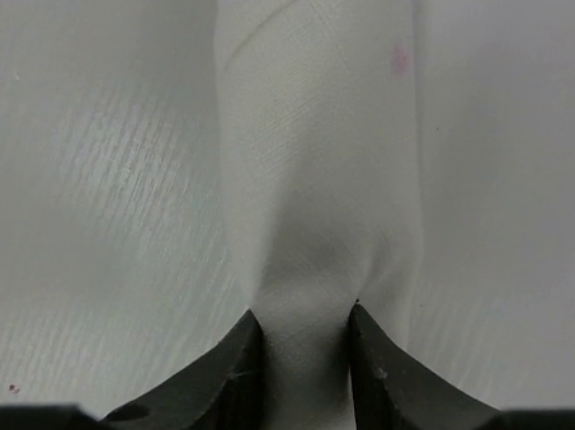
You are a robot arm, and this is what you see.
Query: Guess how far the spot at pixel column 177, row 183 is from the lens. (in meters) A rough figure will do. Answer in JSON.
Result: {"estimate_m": 0.15}
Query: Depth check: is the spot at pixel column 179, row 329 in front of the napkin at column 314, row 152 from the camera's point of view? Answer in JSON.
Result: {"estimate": false}
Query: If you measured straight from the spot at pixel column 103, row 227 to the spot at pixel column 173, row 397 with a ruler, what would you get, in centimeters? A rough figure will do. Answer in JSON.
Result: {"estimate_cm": 9}
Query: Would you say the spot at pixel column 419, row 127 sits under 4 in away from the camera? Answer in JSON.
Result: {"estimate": false}
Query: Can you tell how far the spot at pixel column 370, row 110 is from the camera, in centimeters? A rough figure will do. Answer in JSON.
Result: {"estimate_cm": 14}
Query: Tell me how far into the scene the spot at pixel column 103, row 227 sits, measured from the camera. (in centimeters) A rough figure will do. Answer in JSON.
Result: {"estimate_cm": 15}
